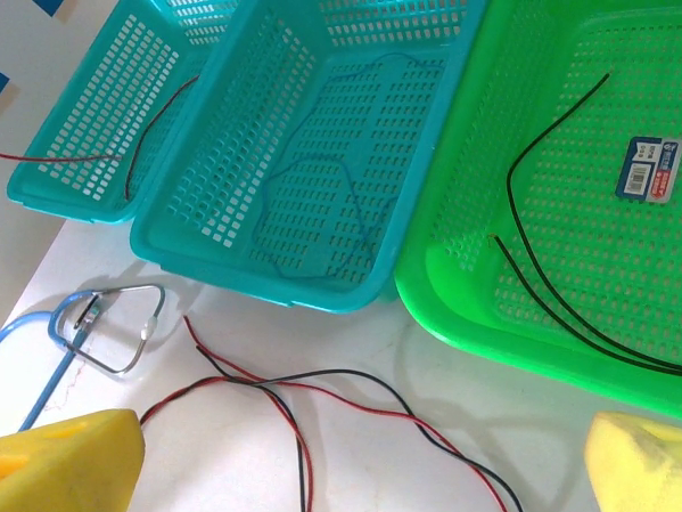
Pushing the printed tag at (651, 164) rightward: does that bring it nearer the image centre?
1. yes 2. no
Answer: 2.
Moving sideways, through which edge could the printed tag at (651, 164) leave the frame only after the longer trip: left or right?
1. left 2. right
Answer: 1.
